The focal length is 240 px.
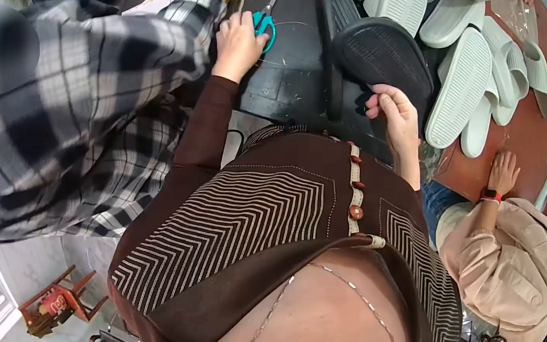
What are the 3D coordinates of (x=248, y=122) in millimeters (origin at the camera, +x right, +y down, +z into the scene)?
(-135, -275, 1322)

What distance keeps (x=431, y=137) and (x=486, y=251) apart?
0.294 meters

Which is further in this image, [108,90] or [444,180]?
[444,180]

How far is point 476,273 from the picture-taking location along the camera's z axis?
365 millimetres

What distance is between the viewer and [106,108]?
161 millimetres

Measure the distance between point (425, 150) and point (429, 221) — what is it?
389 millimetres

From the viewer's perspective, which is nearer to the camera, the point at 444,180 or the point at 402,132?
the point at 402,132

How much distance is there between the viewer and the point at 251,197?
0.204 m

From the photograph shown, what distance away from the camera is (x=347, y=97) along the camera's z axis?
0.462 m

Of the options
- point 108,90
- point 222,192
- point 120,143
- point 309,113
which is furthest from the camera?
point 309,113

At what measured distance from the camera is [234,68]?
1.153ft

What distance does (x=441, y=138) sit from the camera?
17.15 inches

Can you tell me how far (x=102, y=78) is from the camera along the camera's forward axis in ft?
0.458

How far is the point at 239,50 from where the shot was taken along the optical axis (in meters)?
0.346

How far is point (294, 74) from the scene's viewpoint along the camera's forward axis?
45.5 cm

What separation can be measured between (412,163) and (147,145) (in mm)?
453

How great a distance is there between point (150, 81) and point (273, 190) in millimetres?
173

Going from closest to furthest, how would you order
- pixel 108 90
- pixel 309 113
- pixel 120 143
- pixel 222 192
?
pixel 108 90
pixel 222 192
pixel 120 143
pixel 309 113

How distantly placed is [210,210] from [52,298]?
280.0 cm

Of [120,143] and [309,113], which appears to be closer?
[120,143]

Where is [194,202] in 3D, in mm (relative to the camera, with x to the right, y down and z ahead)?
(-69, 27, 198)

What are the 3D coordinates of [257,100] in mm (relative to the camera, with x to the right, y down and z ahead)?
(-32, -144, 474)

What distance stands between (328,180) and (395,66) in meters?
0.251
